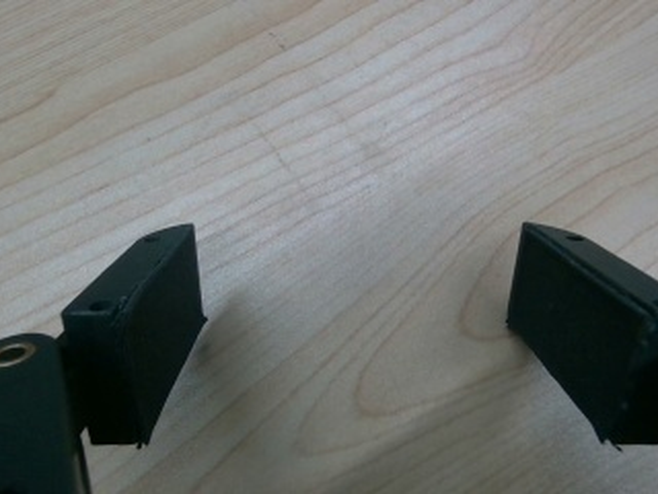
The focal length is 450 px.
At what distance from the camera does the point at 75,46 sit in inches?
5.79

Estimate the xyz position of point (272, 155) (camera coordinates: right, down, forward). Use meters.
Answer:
(-0.016, -0.026, 0.126)

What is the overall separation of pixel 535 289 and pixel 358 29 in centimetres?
10.2

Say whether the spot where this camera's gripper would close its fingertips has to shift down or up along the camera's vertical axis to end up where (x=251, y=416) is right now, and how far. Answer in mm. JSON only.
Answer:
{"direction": "down", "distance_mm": 30}

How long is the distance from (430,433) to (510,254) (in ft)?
0.154

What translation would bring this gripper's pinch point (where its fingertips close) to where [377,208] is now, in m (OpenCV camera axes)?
(0.005, -0.018, 0.004)

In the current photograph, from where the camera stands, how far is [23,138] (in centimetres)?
13.2

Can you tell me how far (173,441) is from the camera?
0.097m

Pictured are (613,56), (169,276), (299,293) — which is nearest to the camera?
(169,276)

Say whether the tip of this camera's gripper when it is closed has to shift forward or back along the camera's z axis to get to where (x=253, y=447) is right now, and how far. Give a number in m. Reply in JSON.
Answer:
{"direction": "back", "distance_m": 0.017}

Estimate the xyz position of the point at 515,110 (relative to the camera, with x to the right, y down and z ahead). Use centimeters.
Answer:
(5.3, -3.9, 12.8)

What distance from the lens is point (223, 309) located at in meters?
0.109

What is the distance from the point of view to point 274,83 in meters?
0.136

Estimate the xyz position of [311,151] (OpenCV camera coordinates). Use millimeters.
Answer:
(-5, -27, 126)

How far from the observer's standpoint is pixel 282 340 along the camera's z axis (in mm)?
105

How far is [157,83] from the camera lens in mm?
139

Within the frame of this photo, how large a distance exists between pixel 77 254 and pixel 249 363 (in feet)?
0.184

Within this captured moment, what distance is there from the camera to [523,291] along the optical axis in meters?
0.087

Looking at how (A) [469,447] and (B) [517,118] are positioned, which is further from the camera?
(B) [517,118]

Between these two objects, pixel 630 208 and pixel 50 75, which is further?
pixel 50 75

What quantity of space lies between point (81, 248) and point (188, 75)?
62 mm

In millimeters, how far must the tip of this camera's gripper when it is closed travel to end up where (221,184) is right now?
46

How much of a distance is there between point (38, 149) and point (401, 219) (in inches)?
4.29

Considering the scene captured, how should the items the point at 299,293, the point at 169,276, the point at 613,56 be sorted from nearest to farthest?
1. the point at 169,276
2. the point at 299,293
3. the point at 613,56

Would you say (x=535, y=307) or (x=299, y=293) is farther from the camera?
(x=299, y=293)

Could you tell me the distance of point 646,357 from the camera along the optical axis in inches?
2.39

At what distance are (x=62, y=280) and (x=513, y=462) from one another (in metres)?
0.115
